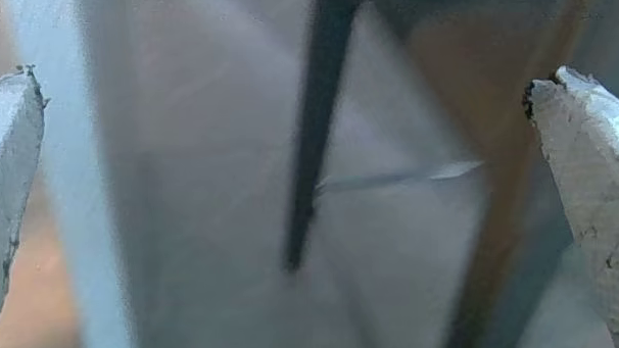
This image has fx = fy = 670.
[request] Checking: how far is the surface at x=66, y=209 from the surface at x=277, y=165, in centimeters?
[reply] It comes to 73.9cm.
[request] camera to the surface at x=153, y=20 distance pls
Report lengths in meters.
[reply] Around 1.473m.
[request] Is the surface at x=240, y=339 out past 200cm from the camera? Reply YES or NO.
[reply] NO
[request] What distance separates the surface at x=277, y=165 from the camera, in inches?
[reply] Its depth is about 45.6in.
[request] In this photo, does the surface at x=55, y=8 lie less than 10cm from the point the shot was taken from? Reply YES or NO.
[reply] NO
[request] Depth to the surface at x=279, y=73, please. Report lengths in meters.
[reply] It's 1.356m away.
